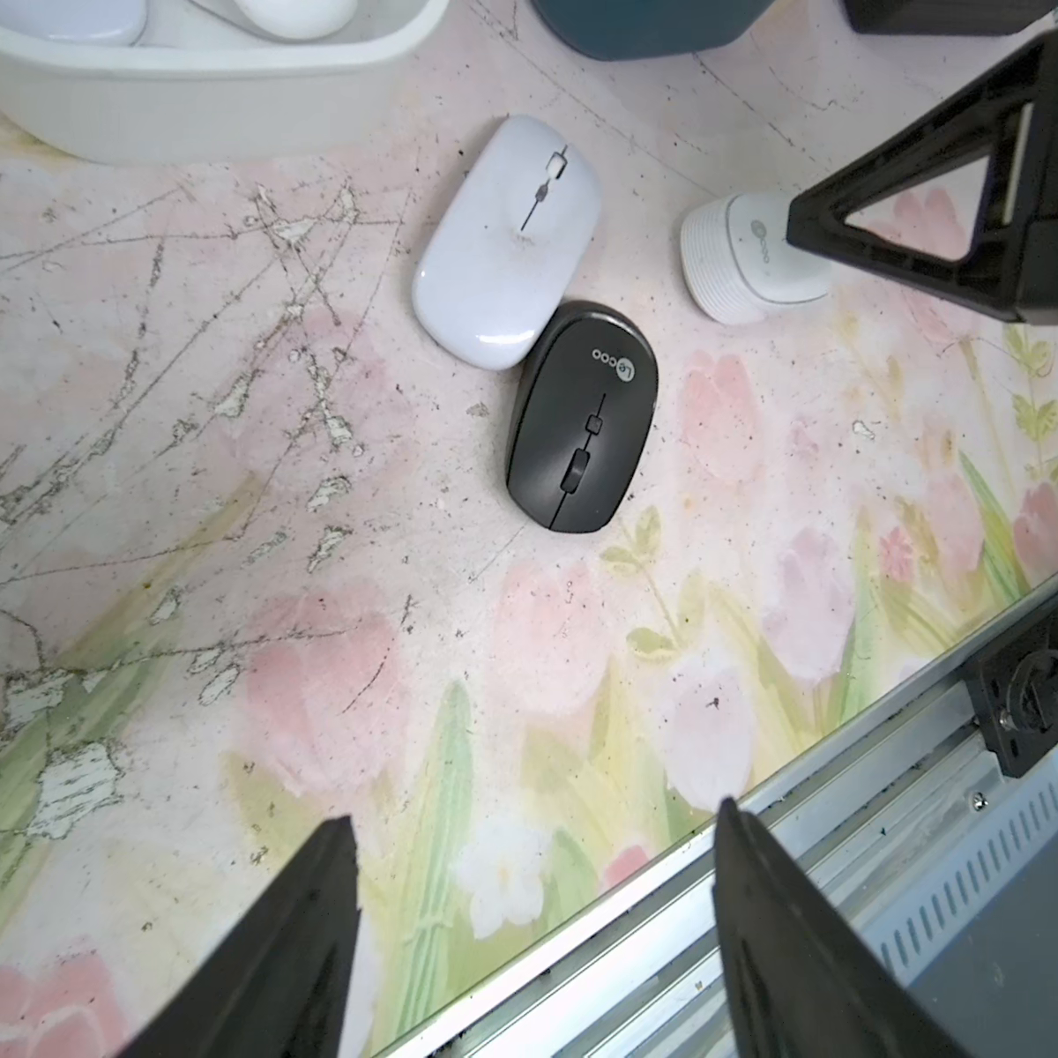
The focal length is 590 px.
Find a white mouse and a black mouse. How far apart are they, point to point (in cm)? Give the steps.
White mouse: pixel (517, 226), depth ≈ 24.2 cm
Black mouse: pixel (588, 376), depth ≈ 24.3 cm
Gap in the image plane ≈ 6.4 cm
Depth gap = 24.3 − 24.2 = 0.1 cm
Straight-line distance = √(gap in the image plane² + depth gap²) = √(6.4² + 0.1²) = 6.4 cm
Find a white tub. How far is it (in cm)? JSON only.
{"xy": [212, 93], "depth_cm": 18.2}
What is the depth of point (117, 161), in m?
0.21
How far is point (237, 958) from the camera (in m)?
0.07
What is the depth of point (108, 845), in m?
0.19
